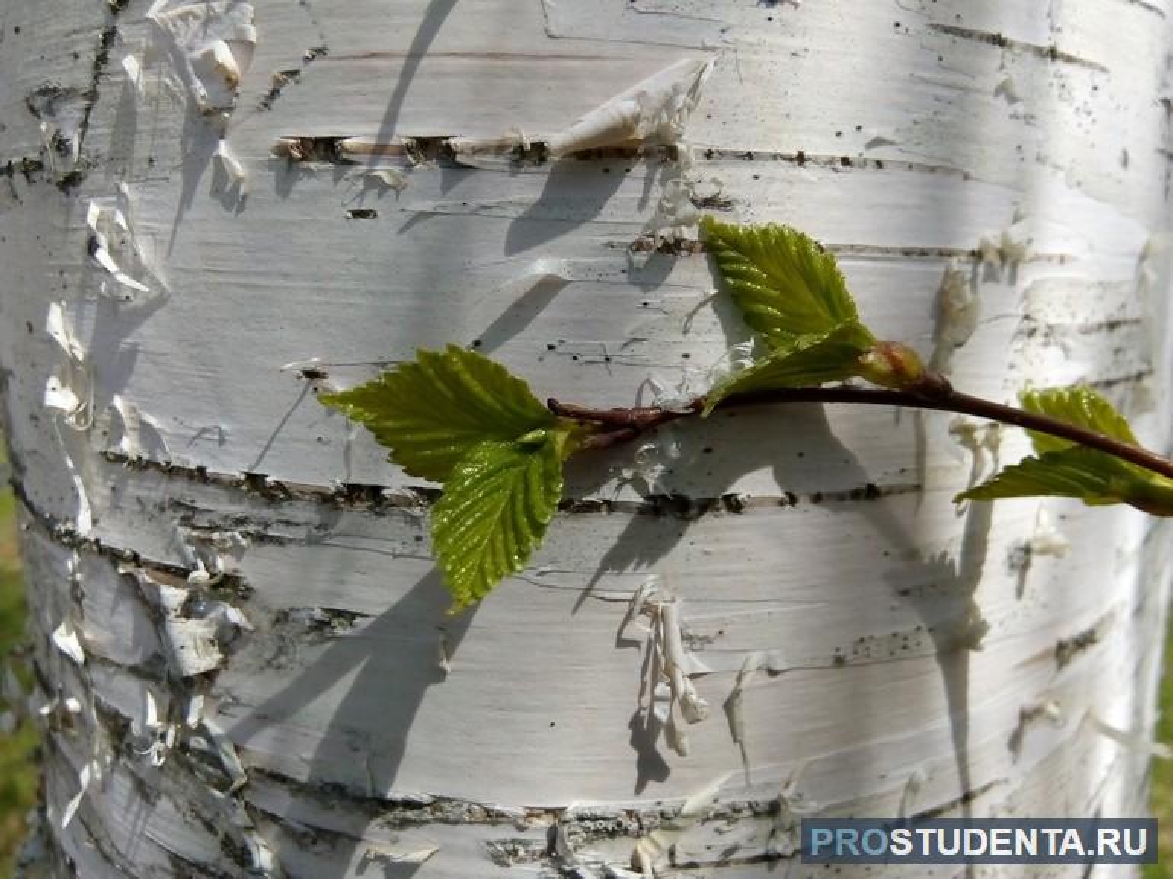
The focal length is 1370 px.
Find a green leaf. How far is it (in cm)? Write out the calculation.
Location: (441, 409)
Opposite edges: (325, 402), (541, 405)
Size in pixels = sqrt((541 - 325)^2 + (405 - 402)^2) = 216 px
True size: about 2.4 cm
Depth = focal length * true size / size in pixels = 1370 * 2.4 / 216 = 15.2 cm
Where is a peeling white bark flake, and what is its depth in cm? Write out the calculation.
Location: (640, 110)
Opposite edges: (550, 154), (712, 72)
Size in pixels = sqrt((712 - 550)^2 + (154 - 72)^2) = 182 px
True size: about 2.0 cm
Depth = focal length * true size / size in pixels = 1370 * 2.0 / 182 = 15.1 cm
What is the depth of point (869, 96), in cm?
16.0
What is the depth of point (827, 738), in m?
0.170
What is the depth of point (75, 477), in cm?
18.1
